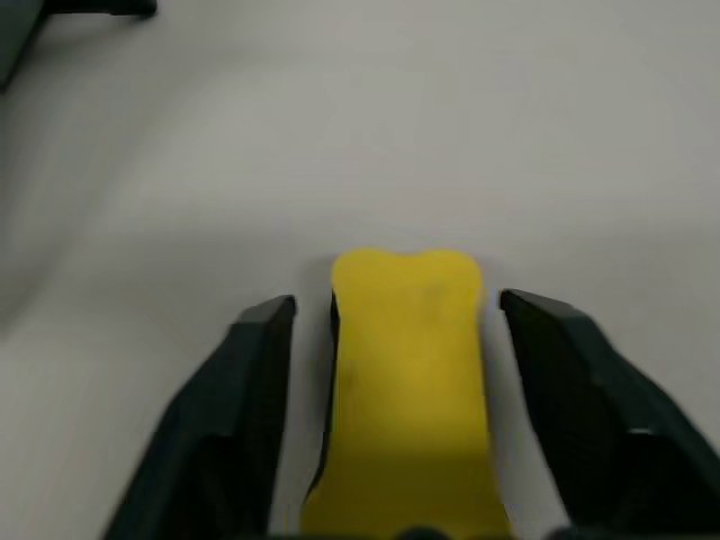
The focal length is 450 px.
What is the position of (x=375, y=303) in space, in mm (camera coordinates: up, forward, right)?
(-8, 102, 5)

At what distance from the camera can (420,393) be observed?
3.63 inches

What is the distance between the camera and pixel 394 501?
8.0 centimetres

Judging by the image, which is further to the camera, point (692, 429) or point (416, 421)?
point (416, 421)

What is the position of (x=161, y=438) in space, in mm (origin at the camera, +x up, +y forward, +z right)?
(-23, 61, -27)

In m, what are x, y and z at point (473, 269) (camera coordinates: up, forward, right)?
(0.000, 0.108, 0.029)

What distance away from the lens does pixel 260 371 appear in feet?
0.24

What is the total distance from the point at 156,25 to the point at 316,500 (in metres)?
0.18

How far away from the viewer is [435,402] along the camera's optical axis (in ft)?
0.30

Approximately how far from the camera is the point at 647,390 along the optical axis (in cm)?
6.6

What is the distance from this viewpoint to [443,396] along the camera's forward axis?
9.2 cm

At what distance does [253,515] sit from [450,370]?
0.05 metres

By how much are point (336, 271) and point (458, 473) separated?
0.05m

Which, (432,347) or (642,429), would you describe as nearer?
(642,429)

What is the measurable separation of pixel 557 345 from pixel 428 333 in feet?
0.09

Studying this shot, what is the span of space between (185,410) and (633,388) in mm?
66

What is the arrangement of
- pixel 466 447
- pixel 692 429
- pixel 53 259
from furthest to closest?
pixel 53 259
pixel 466 447
pixel 692 429

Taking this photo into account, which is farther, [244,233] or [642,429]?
[244,233]

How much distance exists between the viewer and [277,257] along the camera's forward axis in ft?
0.41

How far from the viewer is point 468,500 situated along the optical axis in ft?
0.27

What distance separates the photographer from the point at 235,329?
0.08 meters

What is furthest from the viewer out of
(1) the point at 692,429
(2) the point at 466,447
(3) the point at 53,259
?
(3) the point at 53,259
